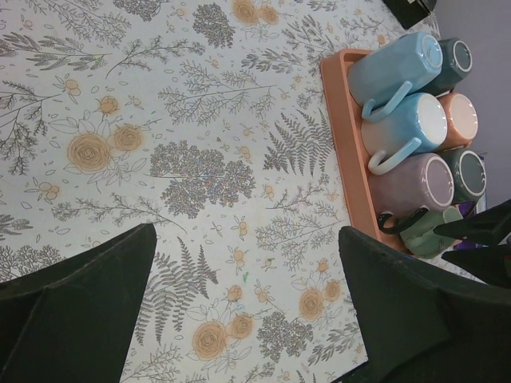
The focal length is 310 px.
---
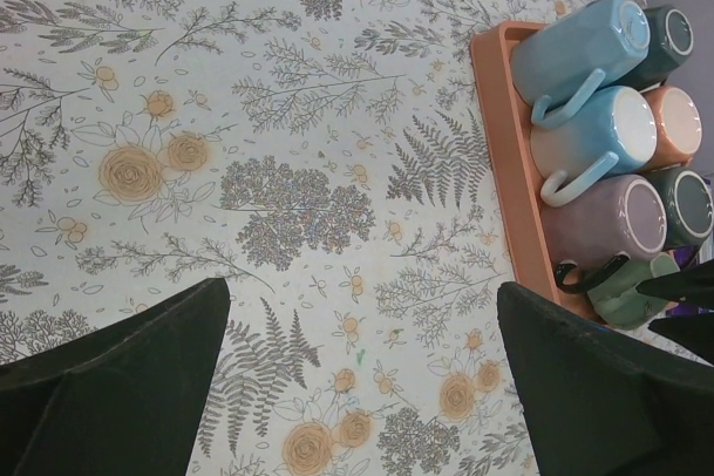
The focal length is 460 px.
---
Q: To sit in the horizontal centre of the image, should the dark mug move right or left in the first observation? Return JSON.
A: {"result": "left"}
